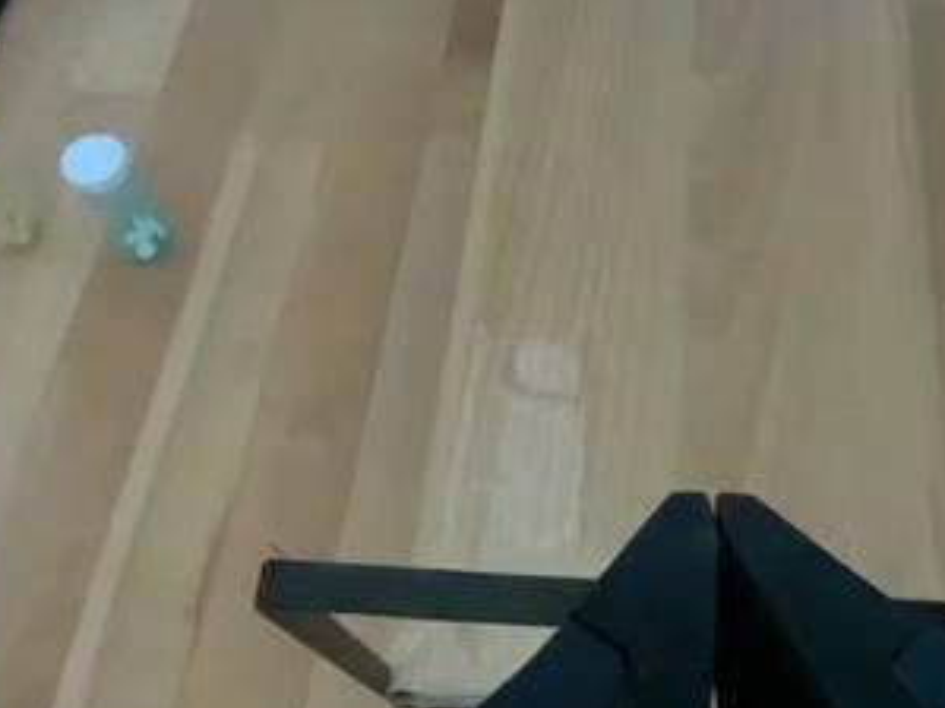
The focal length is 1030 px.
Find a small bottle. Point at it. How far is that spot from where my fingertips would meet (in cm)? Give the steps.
Where the fingertips would meet: pixel (716, 547), depth ≈ 11.0 cm
Small bottle: pixel (96, 165), depth ≈ 41.9 cm
Ahead = object depth - fingertip depth = 41.9 - 11.0 = 30.9 cm
Right of the fingertips ≈ -22.7 cm
Down from the fingertips ≈ -10.3 cm
Distance = √(ahead² + right² + down²) = √(30.9² + (-22.7)² + (-10.3)²) = 39.7 cm
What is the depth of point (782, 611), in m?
0.077
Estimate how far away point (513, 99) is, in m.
0.464
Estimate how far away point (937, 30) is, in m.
0.555
